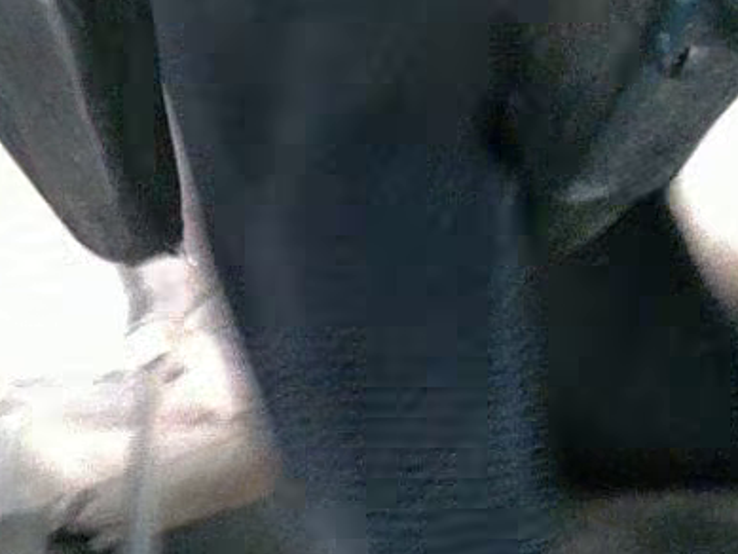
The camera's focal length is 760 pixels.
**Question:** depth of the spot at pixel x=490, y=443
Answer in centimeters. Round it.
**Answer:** 8

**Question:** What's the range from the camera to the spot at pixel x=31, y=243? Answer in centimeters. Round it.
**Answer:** 98

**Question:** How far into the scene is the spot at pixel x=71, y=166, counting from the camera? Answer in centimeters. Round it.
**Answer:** 7

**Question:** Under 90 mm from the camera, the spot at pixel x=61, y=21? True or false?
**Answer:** True

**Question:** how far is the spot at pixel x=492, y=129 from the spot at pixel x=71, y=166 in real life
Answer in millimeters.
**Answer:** 43

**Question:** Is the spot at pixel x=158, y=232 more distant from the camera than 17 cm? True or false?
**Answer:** False

